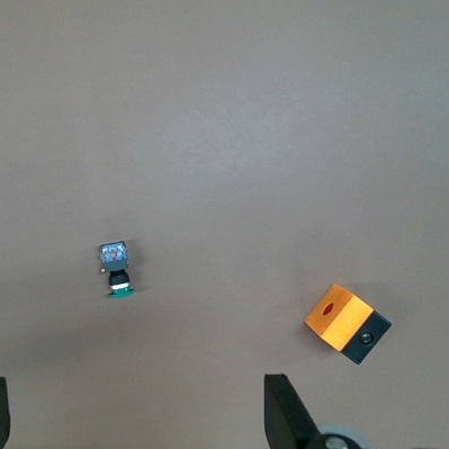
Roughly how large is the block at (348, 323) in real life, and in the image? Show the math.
Real size: about 9.1 cm
Endpoints: (319, 301), (374, 344)
Size in pixels = sqrt((374 - 319)^2 + (344 - 301)^2) = 70 px
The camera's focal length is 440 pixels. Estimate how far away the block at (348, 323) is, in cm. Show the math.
Distance = focal length * real size / size in pixels = 440 * 9.1 / 70 = 57.2 cm
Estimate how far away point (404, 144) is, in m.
0.62
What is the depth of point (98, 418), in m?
0.66
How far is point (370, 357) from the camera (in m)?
0.65
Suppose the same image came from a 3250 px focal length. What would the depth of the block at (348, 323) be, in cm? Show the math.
Distance = focal length * real size / size in pixels = 3250 * 9.1 / 70 = 422.5 cm
